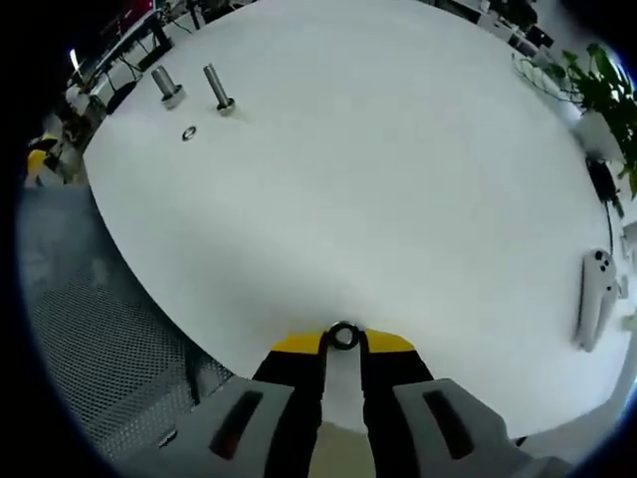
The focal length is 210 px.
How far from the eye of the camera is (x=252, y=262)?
5.19 inches

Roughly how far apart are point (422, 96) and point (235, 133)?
19.3 centimetres

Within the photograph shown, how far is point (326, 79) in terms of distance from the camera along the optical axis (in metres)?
0.176

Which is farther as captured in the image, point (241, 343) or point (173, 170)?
point (173, 170)

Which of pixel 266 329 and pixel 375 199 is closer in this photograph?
pixel 266 329

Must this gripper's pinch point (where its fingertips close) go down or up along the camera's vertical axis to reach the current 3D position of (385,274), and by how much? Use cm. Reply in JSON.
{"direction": "up", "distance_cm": 3.2}

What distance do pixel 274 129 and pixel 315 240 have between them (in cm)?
10.4

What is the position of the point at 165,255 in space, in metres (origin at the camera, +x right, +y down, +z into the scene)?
(-0.139, 0.014, 0.132)

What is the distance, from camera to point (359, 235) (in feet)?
0.447

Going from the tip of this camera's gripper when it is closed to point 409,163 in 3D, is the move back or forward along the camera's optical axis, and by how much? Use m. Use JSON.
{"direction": "forward", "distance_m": 0.022}

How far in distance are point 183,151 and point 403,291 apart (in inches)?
9.04

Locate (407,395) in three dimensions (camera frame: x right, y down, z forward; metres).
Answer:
(0.023, 0.049, 0.049)

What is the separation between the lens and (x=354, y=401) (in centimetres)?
10.9

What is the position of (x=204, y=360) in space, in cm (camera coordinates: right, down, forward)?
(-9.6, 9.1, 11.4)

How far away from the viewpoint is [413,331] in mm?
121

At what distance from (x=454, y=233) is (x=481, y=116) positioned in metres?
0.168

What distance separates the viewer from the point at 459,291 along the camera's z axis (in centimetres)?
12.7

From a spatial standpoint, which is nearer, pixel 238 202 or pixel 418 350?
pixel 418 350

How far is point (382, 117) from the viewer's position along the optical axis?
0.162 metres

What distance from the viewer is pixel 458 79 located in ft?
0.620

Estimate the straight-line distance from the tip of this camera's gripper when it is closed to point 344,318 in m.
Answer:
0.009

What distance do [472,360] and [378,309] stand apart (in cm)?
9.1

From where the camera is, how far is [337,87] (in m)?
0.172

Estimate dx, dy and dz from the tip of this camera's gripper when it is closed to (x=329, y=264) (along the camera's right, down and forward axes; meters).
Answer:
(-0.014, -0.039, 0.004)

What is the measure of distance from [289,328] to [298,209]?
0.078 m
